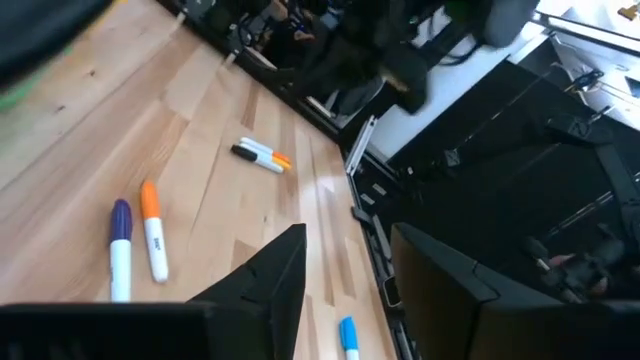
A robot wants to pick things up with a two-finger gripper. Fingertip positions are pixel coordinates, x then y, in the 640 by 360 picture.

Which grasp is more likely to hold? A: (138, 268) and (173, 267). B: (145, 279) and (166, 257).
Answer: A

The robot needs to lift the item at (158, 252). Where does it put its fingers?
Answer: [[129, 197], [161, 203]]

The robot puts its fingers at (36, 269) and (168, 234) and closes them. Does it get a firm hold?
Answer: No

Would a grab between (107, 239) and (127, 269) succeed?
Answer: No

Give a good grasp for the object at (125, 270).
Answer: [[109, 198], [120, 310]]

